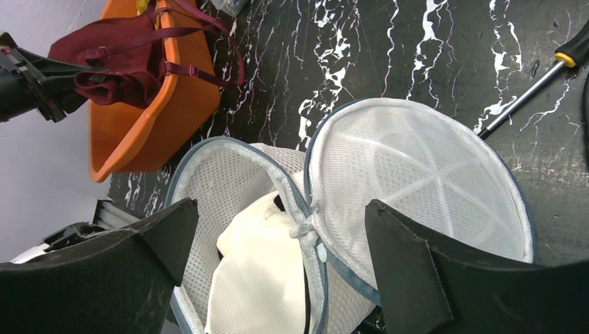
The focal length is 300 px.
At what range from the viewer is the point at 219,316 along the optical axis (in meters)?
0.222

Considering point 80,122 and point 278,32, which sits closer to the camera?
point 278,32

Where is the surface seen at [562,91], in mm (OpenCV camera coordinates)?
(190, -56, 212)

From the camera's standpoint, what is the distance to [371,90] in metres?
0.311

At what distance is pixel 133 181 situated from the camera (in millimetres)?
642

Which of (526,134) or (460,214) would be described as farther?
(526,134)

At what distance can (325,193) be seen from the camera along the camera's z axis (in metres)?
0.176

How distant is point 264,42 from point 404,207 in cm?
35.1

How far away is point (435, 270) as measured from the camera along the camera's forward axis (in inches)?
2.99

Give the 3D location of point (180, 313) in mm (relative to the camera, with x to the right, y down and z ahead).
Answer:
(-87, 109, 227)

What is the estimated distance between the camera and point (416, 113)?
235mm

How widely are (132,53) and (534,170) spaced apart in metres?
0.478

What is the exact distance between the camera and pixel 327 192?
0.176 m

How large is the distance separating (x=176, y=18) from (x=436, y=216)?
41.8cm

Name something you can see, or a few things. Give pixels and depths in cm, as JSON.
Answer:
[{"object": "white bra", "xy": [256, 278], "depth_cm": 26.4}, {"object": "screwdriver", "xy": [535, 87], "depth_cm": 21.7}]

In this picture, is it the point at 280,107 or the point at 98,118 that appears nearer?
the point at 280,107

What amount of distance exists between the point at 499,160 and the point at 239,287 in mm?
227

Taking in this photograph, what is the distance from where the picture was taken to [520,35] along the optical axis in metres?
0.234
